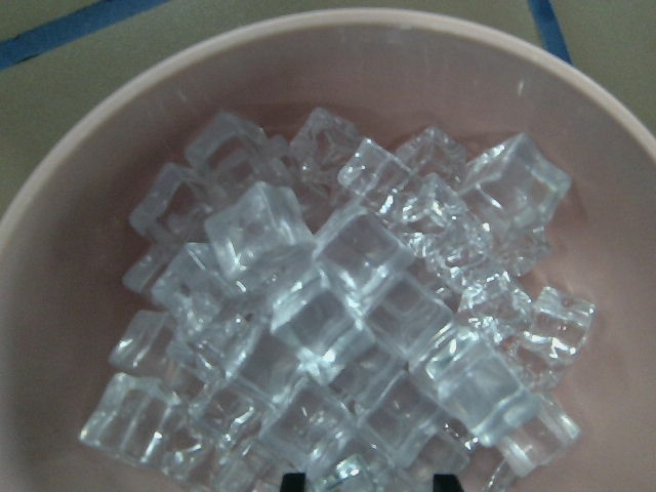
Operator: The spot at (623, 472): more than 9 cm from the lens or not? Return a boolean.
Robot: True
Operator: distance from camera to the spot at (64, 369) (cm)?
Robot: It's 14.2 cm away.
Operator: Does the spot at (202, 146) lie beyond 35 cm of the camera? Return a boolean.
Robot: False
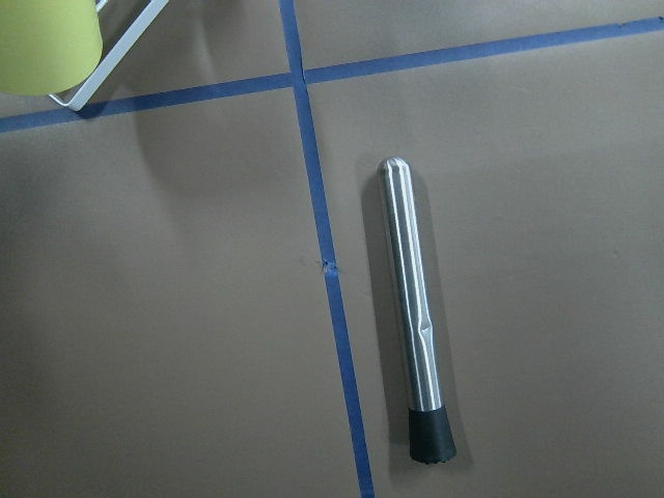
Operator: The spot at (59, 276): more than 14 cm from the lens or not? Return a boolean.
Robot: True
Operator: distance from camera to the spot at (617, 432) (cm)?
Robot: It's 35.5 cm away.
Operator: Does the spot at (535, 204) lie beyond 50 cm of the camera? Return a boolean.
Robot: False
